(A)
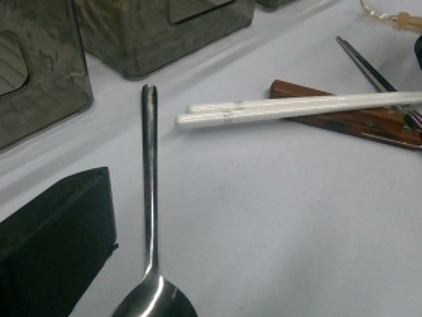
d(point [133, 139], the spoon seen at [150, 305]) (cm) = 10.0
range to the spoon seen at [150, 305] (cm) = 13.3
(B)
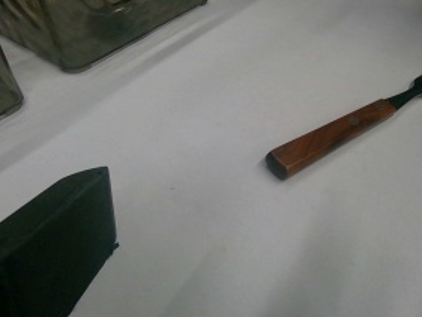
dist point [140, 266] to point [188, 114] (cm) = 9.3
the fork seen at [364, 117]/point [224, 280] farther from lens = fork seen at [364, 117]
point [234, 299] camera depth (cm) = 12.8
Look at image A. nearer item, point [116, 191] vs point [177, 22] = point [116, 191]
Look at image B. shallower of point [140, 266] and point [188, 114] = point [140, 266]
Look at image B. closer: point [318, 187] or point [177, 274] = point [177, 274]
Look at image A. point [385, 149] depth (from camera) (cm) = 21.1
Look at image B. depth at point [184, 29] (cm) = 25.8
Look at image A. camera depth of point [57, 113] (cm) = 19.9
